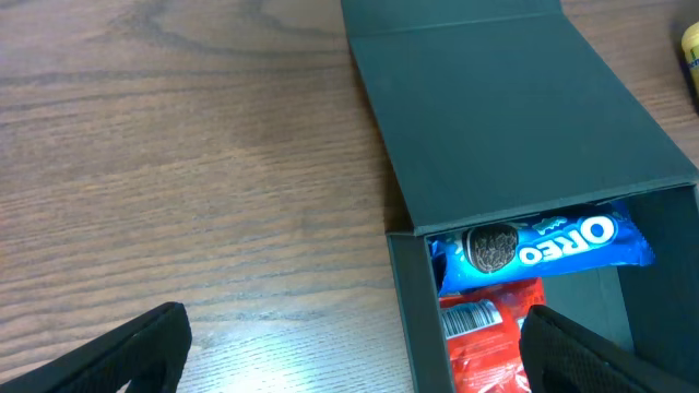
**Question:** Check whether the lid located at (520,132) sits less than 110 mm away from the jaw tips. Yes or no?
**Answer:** no

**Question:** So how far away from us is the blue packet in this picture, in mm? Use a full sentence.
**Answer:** The camera's distance to the blue packet comes out to 260 mm.

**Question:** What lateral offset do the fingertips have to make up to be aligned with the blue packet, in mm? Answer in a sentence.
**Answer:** The lateral move that lines the hand up with the blue packet is 172 mm right.

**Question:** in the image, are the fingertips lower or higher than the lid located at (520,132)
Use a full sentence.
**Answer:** In the image, the fingertips appear lower than the lid located at (520,132).

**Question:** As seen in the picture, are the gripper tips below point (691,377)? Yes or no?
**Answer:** No.

